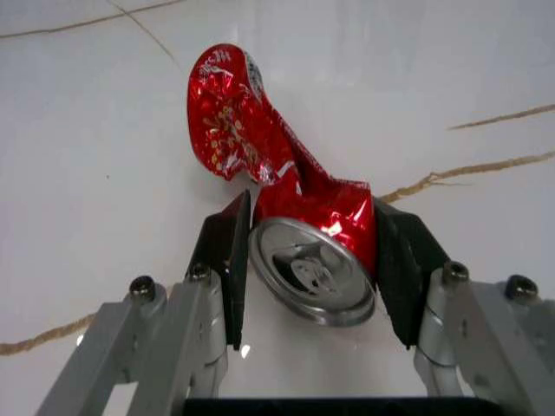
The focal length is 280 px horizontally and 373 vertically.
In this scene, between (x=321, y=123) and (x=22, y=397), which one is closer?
(x=22, y=397)

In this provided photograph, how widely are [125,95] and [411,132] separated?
0.231 m

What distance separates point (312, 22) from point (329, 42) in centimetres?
3.5

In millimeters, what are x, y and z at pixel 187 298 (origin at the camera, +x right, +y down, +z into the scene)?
(-24, 19, 76)

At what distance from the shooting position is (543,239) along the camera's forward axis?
0.144m

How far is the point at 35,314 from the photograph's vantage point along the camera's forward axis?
0.149 metres

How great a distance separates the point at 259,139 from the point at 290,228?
45mm

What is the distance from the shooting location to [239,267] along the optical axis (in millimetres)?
102

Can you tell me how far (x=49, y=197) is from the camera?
0.190 meters

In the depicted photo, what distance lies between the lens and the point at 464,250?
14.5 cm

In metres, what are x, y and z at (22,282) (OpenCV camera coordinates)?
(-0.147, 0.033, 0.160)

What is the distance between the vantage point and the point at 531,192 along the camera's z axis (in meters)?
0.158

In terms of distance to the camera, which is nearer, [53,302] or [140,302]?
[140,302]

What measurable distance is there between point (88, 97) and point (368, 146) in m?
0.239

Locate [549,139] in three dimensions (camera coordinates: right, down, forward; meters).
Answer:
(0.175, -0.032, 0.175)

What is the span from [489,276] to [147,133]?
228 millimetres

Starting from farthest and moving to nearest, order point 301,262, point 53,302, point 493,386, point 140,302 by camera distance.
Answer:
point 53,302
point 301,262
point 140,302
point 493,386

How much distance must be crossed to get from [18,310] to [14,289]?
0.042 feet

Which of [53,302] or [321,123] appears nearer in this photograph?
[53,302]

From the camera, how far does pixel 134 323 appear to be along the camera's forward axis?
0.080 metres

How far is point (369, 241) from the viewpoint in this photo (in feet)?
0.352

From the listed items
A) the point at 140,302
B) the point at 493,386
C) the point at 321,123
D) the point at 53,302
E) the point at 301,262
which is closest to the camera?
the point at 493,386

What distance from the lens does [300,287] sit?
12.5 cm
